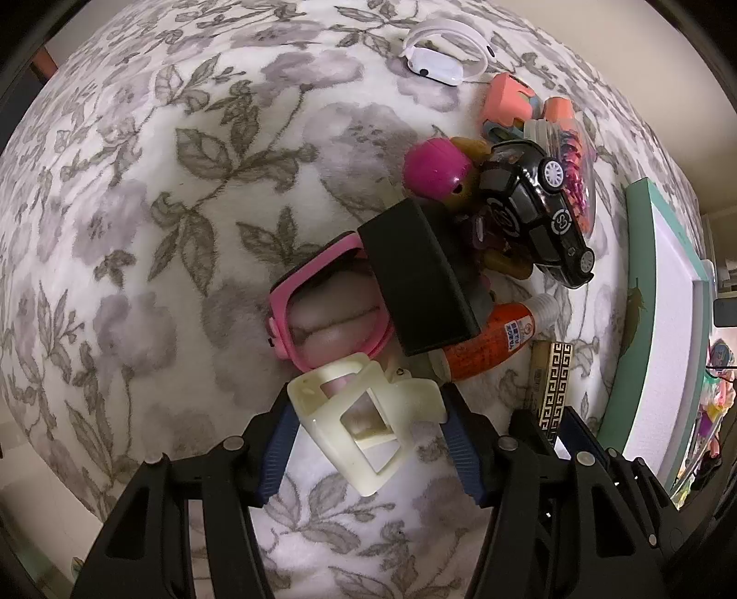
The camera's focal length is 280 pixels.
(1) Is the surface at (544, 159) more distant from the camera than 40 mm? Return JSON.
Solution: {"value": true}
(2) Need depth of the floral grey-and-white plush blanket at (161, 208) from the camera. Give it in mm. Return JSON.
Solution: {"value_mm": 116}
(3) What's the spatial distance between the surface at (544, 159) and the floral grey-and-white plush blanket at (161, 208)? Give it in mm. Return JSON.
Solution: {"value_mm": 179}
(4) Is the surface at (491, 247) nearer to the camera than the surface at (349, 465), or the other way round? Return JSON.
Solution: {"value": "surface at (349, 465)"}
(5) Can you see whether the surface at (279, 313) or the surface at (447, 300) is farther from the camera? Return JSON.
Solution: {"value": "surface at (279, 313)"}
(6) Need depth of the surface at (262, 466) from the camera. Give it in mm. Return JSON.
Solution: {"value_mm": 68}
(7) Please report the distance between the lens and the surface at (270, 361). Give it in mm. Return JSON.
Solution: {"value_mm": 122}
